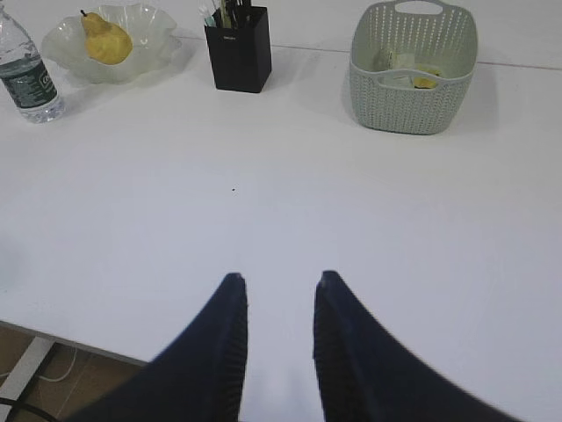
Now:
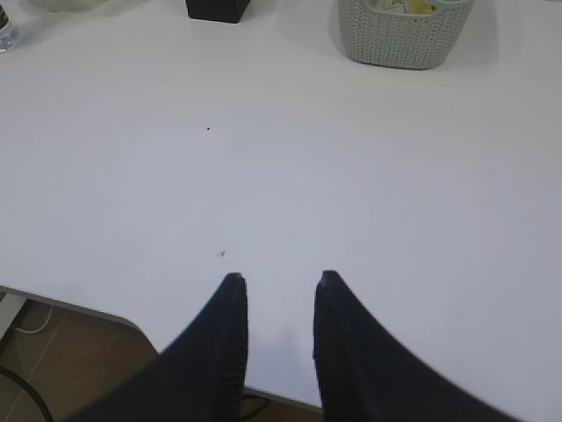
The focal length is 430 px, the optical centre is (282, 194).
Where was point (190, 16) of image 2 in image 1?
[217, 87]
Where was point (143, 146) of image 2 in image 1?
[174, 206]
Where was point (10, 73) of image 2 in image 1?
[57, 140]
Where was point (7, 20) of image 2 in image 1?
[56, 93]
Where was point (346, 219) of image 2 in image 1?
[358, 275]
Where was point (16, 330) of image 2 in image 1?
[39, 378]
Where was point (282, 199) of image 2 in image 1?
[299, 256]
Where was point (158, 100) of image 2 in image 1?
[188, 164]
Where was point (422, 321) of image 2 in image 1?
hidden
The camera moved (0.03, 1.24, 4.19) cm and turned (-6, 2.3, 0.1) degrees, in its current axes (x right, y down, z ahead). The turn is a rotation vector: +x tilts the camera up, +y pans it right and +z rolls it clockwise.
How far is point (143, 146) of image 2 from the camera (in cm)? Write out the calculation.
Match in image 1: (174, 206)
Lens distortion: small
Without the rotation = (174, 206) rotated by (6, -2.3, -0.1) degrees = (155, 161)
Shift in y = 161 - 146 = 15 px
Pixels from centre = 161 - 194 = -33 px
Depth = (focal length * move down - pixels from centre * move ahead) / shift = (430 * 1.24 - (-33) * 4.19) / 15 = (533.2 - (-138.27)) / 15 = 671.47 / 15 = 44.8 cm
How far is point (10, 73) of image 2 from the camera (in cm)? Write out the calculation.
Match in image 1: (57, 140)
Lens distortion: small
Without the rotation = (57, 140) rotated by (6, -2.3, -0.1) degrees = (30, 92)
Shift in x = 30 - 10 = 20 px
Pixels from centre = 30 - 282 = -252 px
Depth = (focal length * move right - pixels from centre * move ahead) / shift = (430 * 0.03 - (-252) * 4.19) / 20 = (12.9 - (-1055.88)) / 20 = 1068.78 / 20 = 53.4 cm
